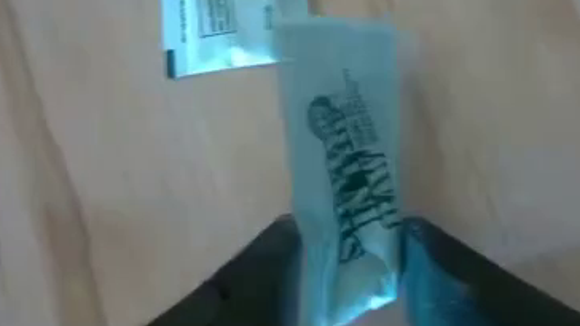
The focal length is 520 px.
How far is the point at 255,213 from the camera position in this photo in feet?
0.364

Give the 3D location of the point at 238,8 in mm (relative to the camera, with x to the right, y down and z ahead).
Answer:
(-11, -34, 115)

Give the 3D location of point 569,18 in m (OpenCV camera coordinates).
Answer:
(0.063, -0.033, 0.113)

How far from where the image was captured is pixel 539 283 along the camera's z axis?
10.5 cm

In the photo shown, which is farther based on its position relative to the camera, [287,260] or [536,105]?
[536,105]

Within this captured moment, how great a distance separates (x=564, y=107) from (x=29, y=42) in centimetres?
12.1

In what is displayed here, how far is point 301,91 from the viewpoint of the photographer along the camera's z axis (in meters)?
0.104

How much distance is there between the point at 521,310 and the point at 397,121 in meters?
0.048

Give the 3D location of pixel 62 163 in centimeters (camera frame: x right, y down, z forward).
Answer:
(-5.0, 0.0, 11.5)

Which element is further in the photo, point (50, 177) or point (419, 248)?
point (50, 177)

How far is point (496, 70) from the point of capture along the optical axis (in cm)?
11.2

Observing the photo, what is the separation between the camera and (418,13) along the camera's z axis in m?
0.115

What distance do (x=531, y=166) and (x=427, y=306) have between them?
0.139 ft

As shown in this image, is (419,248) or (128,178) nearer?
(419,248)

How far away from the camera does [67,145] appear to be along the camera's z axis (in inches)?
4.56

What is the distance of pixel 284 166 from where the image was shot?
0.112 m

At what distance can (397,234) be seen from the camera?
0.331 ft

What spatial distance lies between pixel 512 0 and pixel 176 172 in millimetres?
84

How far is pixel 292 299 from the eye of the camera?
0.087 m

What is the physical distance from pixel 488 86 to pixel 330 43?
0.037 meters
